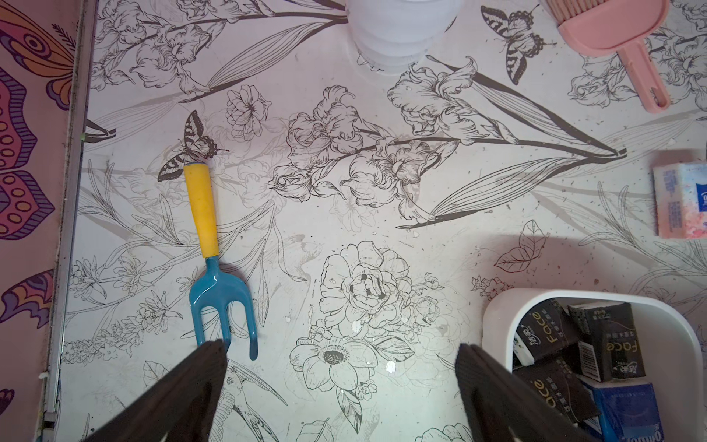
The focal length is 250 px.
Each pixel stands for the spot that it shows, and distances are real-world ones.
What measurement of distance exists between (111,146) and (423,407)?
0.476 meters

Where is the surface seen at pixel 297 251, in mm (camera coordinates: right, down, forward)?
(-56, 38, 294)

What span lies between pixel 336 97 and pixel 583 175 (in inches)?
11.85

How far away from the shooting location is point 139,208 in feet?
0.995

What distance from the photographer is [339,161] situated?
0.976 ft

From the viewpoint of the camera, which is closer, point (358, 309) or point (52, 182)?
point (358, 309)

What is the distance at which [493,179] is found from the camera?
0.289m

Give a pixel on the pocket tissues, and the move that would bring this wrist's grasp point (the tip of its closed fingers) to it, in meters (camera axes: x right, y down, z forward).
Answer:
(608, 345), offset (0.247, 0.062, 0.136)

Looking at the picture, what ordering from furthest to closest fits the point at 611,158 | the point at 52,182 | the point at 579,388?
1. the point at 52,182
2. the point at 611,158
3. the point at 579,388

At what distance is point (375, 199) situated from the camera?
293mm

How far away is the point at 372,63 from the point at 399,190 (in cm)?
14.5

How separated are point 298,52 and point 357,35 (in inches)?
3.33

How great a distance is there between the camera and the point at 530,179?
288 mm

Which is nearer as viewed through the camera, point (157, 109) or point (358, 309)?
point (358, 309)

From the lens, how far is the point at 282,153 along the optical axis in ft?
0.986

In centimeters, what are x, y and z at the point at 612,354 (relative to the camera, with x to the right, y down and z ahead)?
(24.9, 12.0, 23.0)

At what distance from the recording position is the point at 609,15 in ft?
0.943

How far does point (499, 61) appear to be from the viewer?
29.5 centimetres
